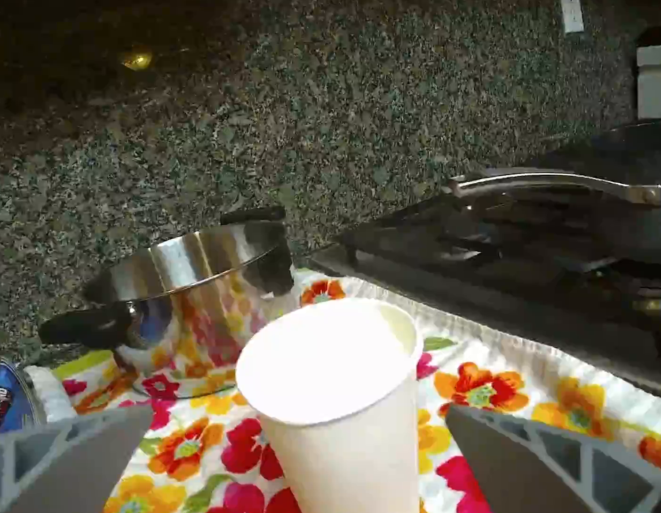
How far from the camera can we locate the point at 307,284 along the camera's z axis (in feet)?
1.721

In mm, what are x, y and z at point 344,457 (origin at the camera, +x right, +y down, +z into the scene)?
(6, 77, 169)

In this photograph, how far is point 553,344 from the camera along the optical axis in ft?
1.118

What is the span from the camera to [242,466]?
0.281 m

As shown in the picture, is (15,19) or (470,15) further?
(470,15)

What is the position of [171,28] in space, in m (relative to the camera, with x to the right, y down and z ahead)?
(-0.197, -0.290, 0.555)

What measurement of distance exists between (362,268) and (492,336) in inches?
9.18

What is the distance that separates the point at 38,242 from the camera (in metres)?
0.514

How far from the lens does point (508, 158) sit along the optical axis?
90.3 centimetres

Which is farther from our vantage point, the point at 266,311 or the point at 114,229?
the point at 114,229

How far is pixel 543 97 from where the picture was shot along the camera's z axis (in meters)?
0.929

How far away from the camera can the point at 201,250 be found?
0.514 meters

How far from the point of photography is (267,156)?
0.650 m

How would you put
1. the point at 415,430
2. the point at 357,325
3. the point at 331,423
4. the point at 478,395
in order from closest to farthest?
1. the point at 331,423
2. the point at 415,430
3. the point at 357,325
4. the point at 478,395

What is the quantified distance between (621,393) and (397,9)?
665 mm

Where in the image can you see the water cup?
(338,432)

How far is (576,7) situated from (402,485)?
3.636 feet

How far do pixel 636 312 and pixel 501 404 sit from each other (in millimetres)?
126
